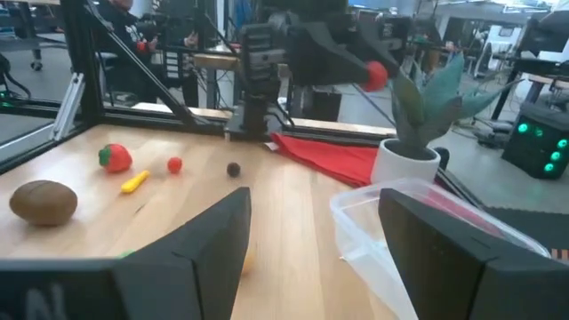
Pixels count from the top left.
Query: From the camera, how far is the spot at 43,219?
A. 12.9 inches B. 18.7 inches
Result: A
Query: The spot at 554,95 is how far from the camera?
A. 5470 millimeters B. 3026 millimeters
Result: B
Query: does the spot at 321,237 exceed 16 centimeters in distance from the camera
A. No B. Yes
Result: B
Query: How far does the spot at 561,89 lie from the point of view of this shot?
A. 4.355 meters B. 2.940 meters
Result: B
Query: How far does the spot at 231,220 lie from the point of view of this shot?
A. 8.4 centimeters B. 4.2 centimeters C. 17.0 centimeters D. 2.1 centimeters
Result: A
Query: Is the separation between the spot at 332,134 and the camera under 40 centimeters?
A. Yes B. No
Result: B
